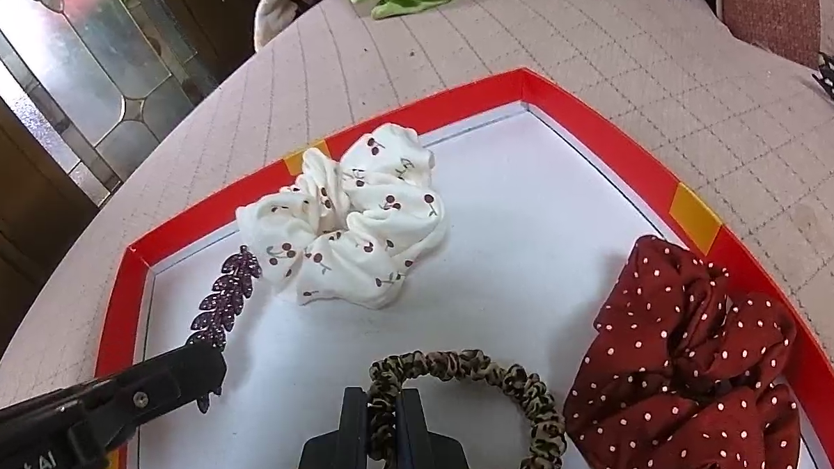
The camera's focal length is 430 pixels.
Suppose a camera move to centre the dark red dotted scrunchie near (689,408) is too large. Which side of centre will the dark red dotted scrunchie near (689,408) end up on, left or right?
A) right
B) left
B
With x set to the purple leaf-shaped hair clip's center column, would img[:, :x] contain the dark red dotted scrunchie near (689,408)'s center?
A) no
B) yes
A
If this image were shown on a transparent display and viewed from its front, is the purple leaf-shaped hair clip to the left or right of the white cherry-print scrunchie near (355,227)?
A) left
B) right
A
